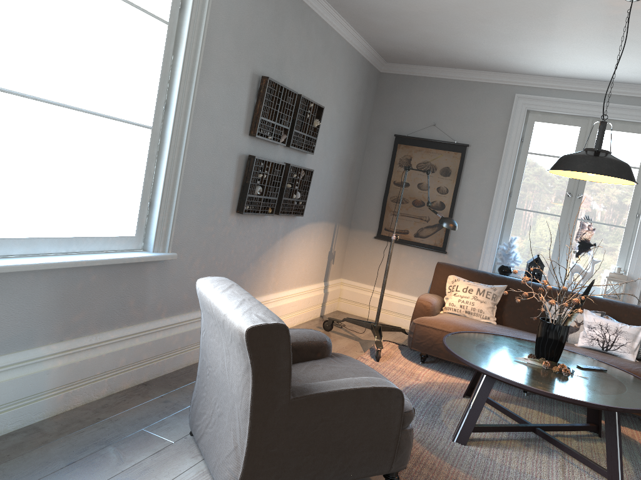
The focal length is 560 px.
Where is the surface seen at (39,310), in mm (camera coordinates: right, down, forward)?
(-1273, 335, 2512)

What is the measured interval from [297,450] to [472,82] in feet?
14.9

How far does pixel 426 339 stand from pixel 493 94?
2.64 metres

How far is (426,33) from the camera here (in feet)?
15.3

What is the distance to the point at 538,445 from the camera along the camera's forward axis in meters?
3.37

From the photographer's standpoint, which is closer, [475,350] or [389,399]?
[389,399]

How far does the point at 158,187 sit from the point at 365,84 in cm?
317

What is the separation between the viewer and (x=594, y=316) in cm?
445

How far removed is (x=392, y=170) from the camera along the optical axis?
593 cm

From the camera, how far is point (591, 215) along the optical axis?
17.3ft

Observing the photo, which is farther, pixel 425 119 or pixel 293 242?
pixel 425 119

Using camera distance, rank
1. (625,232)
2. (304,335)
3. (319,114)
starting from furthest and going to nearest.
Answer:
(625,232) → (319,114) → (304,335)

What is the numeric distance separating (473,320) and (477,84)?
246 centimetres

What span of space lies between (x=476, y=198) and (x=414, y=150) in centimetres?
81

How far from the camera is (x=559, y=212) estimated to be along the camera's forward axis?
5.38m

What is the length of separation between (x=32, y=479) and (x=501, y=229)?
4646mm

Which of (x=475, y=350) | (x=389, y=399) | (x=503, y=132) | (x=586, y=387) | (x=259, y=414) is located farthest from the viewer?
(x=503, y=132)

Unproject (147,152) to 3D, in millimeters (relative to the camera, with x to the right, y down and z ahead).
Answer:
(-939, -458, 3012)

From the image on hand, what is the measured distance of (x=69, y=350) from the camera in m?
2.70

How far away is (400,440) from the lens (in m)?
2.38

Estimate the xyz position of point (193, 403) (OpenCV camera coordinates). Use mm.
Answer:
(-620, 815, 2704)

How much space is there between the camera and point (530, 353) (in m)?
3.66

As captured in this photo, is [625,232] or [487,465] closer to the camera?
[487,465]
